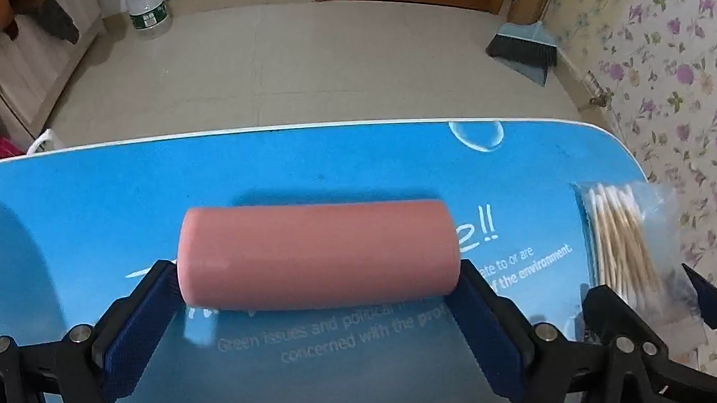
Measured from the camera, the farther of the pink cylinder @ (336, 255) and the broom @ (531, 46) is the broom.
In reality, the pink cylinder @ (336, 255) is 3.2 cm wide.
